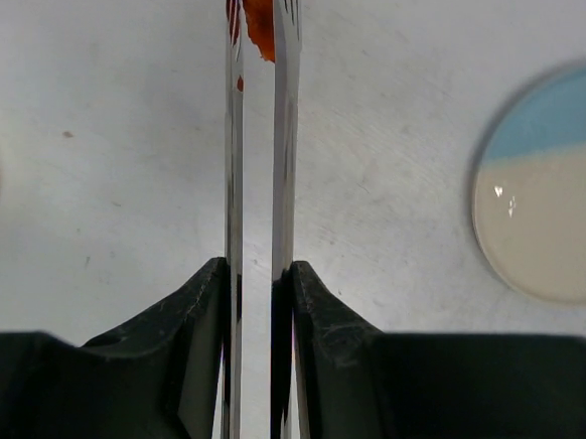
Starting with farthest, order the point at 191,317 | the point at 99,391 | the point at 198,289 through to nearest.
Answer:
1. the point at 198,289
2. the point at 191,317
3. the point at 99,391

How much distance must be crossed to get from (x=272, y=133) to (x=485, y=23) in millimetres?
189

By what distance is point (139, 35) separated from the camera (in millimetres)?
303

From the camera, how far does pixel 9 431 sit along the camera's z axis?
31 millimetres

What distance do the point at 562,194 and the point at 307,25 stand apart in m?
0.256

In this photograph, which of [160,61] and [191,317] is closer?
[191,317]

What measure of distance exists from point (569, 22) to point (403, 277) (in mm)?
242

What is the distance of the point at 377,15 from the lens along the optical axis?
0.312m

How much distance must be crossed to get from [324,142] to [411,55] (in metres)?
0.096

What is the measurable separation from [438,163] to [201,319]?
295mm

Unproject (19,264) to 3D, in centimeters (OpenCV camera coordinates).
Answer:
(-24.0, 3.9, 33.3)

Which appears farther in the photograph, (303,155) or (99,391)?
(303,155)

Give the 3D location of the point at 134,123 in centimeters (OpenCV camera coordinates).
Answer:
(-12.9, -7.8, 31.6)

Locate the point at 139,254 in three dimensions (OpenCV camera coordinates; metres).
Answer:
(-0.134, 0.030, 0.339)

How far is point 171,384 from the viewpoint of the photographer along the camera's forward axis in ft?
0.217

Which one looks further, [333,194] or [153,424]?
[333,194]

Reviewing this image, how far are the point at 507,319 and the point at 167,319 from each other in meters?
0.374

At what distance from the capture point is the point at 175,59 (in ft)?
1.013

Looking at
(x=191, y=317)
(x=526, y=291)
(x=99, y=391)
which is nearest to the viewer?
(x=99, y=391)

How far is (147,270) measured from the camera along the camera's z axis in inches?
13.46

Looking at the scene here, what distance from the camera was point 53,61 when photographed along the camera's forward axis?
30.2 centimetres

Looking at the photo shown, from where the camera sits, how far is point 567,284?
14.30 inches

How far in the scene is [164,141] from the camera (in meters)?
0.321
